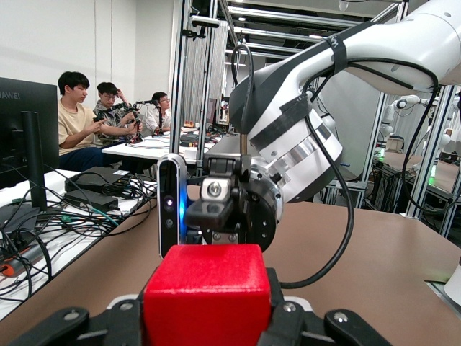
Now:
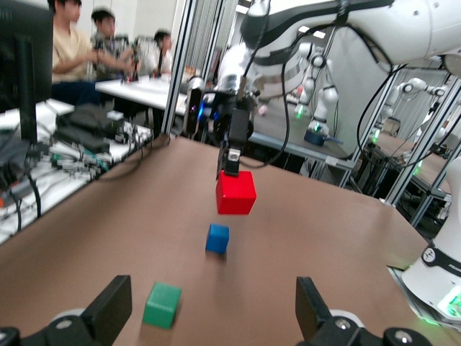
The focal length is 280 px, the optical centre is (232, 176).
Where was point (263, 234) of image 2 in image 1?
[284, 266]
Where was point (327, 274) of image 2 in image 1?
[360, 299]
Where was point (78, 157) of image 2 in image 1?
[87, 216]
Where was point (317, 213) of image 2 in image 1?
[337, 237]
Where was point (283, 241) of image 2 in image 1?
[306, 270]
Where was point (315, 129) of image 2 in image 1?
hidden
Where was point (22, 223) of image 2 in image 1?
[33, 288]
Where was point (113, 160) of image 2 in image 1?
[122, 214]
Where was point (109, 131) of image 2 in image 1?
[117, 188]
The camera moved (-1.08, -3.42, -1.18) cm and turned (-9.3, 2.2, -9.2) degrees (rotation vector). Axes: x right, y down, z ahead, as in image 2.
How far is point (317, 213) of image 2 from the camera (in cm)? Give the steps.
Match in image 1: (337, 237)
Lens distortion: small
Without the rotation = (337, 237) rotated by (9.3, -2.2, 9.2) degrees = (315, 205)
Shift in y = 205 - 213 = -8 px, too small to triangulate
Estimated depth ≈ 108.8 cm
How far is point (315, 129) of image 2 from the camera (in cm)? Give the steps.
Match in image 1: hidden, so can't triangulate
Estimated depth ≈ 236.6 cm
